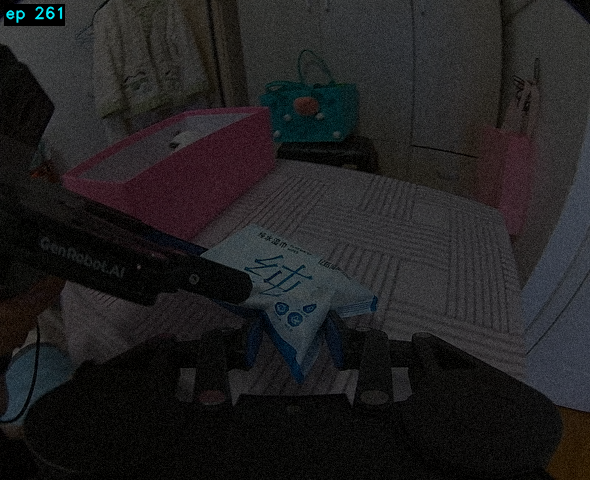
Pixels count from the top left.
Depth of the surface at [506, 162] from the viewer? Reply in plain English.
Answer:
I'd say 0.506 metres.
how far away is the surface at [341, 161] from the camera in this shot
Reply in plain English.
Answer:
That's 0.937 metres.
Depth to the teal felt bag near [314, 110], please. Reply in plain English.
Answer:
The depth is 0.850 metres.
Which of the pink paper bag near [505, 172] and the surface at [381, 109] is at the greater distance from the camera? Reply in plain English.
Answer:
I think the surface at [381, 109].
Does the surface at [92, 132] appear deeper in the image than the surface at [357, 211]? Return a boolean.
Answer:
True
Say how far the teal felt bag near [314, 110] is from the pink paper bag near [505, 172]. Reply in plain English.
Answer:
It comes to 0.642 metres.
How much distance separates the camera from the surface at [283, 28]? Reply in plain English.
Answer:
That's 0.833 metres.
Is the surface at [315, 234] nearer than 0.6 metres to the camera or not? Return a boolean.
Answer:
True
